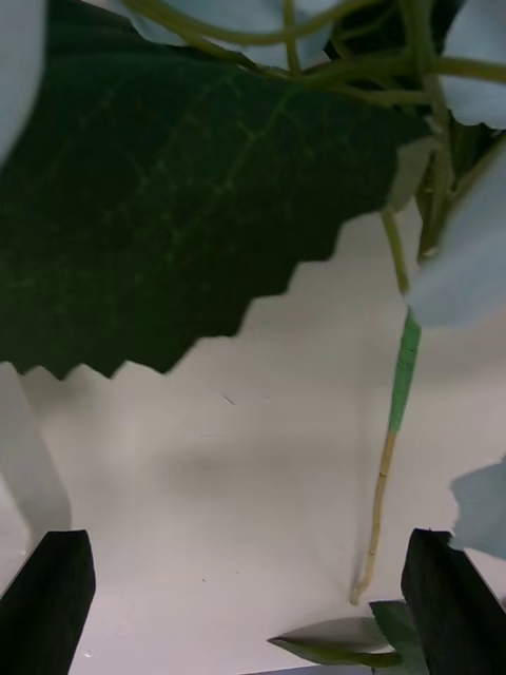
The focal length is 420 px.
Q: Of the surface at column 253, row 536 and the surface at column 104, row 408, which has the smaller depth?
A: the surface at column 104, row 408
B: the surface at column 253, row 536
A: A
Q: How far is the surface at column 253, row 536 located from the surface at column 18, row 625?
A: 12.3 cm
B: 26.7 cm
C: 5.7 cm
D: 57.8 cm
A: A
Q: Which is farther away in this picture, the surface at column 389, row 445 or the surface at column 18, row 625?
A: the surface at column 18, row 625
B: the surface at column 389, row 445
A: B
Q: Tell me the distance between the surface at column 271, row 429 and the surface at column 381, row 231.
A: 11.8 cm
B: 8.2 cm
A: B
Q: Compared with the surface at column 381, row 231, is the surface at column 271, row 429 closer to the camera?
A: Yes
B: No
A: B
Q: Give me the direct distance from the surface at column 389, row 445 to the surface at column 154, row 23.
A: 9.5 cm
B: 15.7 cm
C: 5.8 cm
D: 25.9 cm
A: B
